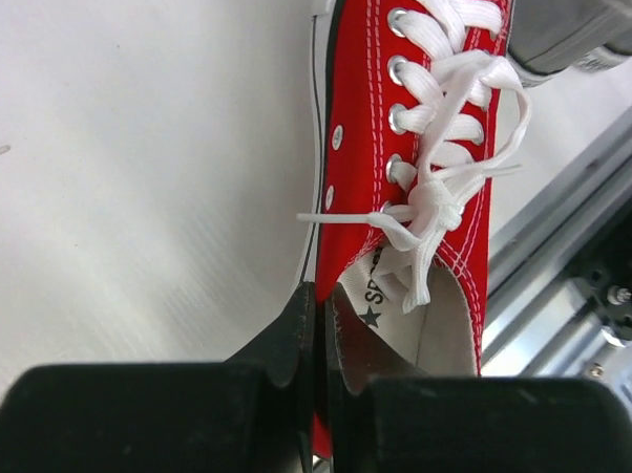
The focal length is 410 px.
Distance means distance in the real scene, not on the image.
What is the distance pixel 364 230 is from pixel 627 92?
298 millimetres

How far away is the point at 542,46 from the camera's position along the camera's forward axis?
0.231 metres

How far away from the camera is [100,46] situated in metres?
0.208

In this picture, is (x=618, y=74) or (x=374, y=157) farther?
(x=618, y=74)

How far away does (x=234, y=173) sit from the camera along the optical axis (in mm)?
223

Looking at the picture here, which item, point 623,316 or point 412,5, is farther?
point 623,316

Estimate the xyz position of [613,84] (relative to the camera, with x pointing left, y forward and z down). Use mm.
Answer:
(-218, 297, -112)

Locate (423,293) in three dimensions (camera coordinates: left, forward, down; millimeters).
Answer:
(-34, 130, 18)

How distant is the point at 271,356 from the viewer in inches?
3.25

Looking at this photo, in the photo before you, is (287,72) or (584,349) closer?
(287,72)

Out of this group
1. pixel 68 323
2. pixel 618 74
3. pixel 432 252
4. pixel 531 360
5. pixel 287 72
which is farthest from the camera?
pixel 618 74

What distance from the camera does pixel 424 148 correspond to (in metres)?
0.132

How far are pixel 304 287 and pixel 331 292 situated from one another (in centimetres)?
1.1

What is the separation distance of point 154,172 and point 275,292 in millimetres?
89

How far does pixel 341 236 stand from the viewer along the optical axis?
0.124 m

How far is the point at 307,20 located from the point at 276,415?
23.9cm

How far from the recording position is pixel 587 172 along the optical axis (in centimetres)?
30.5

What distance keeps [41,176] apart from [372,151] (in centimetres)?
16.7

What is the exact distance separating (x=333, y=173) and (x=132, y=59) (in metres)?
0.146

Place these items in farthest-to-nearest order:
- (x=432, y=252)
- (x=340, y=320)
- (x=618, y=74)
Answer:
1. (x=618, y=74)
2. (x=432, y=252)
3. (x=340, y=320)

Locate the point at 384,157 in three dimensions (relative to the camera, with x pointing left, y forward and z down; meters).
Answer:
(-0.021, 0.128, -0.024)

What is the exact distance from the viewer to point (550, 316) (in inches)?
10.71

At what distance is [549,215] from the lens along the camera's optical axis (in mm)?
289
